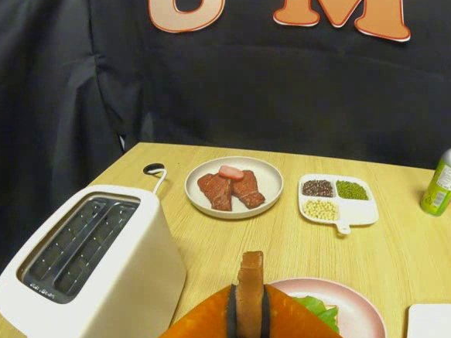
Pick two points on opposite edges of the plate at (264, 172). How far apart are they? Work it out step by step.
Actual size ≈ 19.8 cm
Edge pixels: (185, 187), (282, 187)
Apparent size = 282 − 185 = 97 px
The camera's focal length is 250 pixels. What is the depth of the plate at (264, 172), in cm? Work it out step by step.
Distance = focal length × actual size / apparent size = 250 × 19.8 / 97 = 51.0 cm
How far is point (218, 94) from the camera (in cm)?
73.2
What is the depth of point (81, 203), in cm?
24.3
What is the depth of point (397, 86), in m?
0.558
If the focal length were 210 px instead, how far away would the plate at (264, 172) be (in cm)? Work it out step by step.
Distance = focal length × actual size / apparent size = 210 × 19.8 / 97 = 42.9 cm
